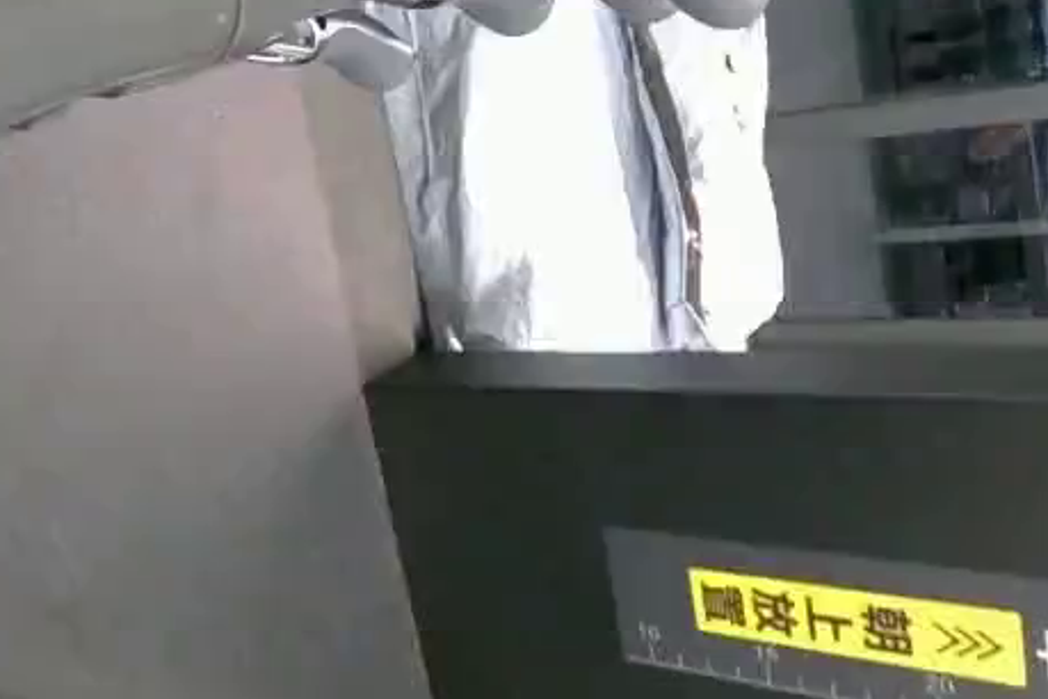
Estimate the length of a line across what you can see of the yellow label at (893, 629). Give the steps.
True size ≈ 8.6 cm
Opposite edges: (691, 595), (1024, 651)
Size in pixels = √((1024 - 691)² + (651 - 595)²) = 338 px
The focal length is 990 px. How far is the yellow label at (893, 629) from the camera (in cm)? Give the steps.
Depth = focal length × true size / size in pixels = 990 × 8.6 / 338 = 25.2 cm
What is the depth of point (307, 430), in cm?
32.1
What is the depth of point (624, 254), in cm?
43.1
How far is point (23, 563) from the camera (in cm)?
24.0
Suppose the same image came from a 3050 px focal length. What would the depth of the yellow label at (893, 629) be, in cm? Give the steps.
Depth = focal length × true size / size in pixels = 3050 × 8.6 / 338 = 77.6 cm
